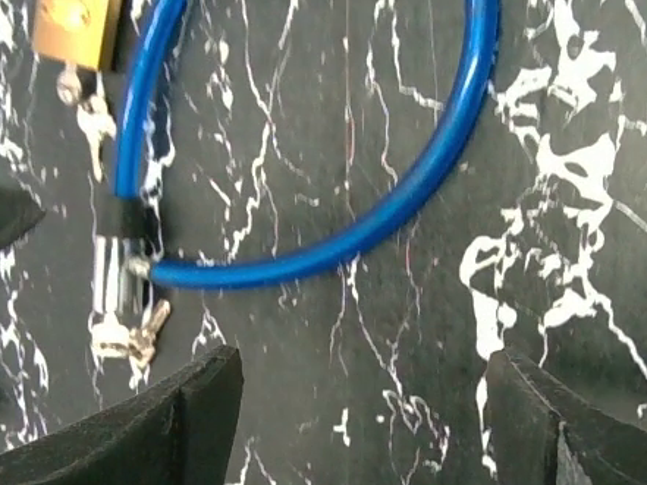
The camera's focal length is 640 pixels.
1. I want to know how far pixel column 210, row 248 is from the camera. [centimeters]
32.4 cm
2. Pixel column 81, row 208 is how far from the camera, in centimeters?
38.1 cm
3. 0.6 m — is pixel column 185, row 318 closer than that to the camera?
Yes
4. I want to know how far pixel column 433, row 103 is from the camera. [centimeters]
25.2 cm
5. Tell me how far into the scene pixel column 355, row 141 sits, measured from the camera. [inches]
10.8 in
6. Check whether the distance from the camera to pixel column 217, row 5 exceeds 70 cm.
No
